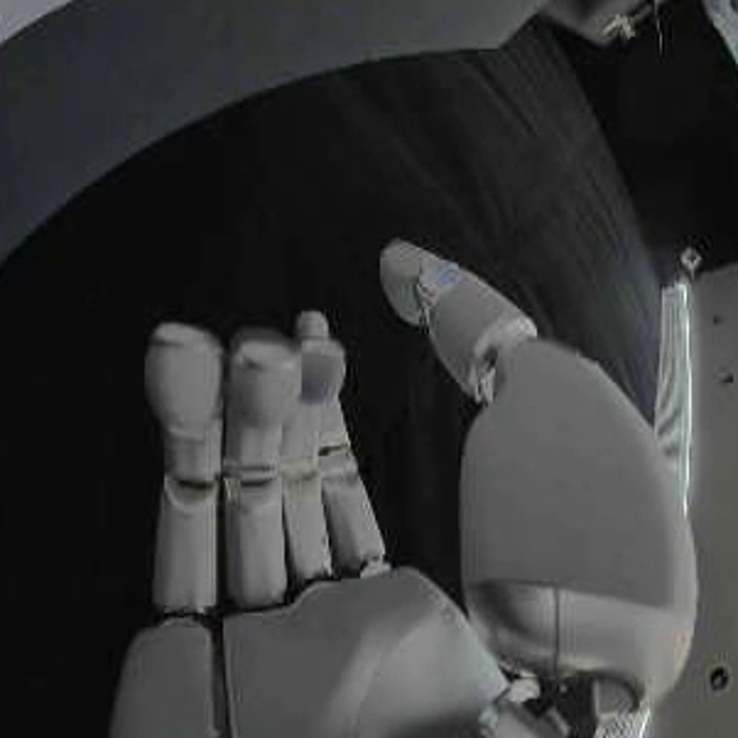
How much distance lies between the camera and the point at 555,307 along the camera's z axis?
1217 millimetres

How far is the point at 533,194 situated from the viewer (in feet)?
4.070

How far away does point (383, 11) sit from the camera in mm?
286

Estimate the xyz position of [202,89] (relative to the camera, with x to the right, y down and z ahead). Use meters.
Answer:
(-0.140, -0.185, 0.221)

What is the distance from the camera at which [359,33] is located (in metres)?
0.299

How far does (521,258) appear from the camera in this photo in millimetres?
1103

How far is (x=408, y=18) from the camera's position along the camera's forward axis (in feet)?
1.067

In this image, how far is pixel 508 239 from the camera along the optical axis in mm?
1073

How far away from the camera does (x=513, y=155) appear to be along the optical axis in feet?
3.940

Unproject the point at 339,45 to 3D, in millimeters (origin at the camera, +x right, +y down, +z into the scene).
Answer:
(-36, -283, 299)

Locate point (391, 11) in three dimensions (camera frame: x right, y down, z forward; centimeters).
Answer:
(1.9, -32.3, 29.3)

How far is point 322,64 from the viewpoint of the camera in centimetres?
31.3
